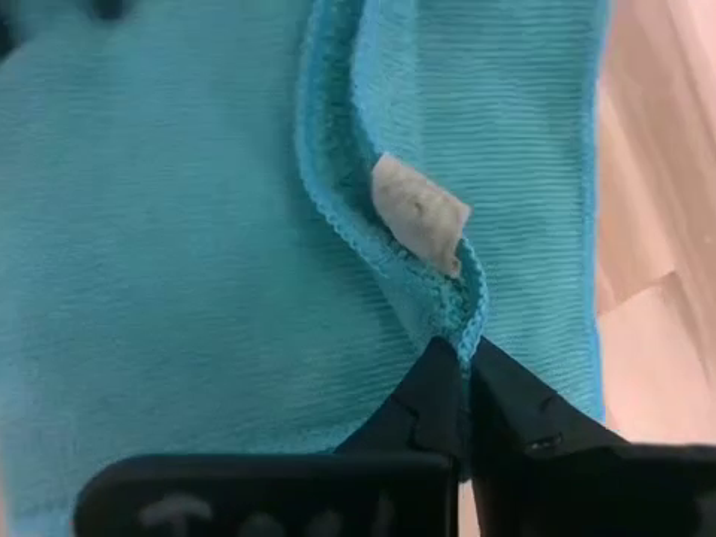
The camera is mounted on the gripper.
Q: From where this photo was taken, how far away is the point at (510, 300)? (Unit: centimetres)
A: 13.4 centimetres
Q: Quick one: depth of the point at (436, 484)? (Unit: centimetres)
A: 3.5 centimetres
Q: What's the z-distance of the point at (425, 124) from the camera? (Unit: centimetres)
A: 13.5 centimetres
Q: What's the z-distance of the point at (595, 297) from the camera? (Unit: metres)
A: 0.151 metres
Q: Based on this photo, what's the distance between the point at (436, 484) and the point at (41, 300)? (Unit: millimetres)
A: 116 millimetres
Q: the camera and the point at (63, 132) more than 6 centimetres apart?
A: yes
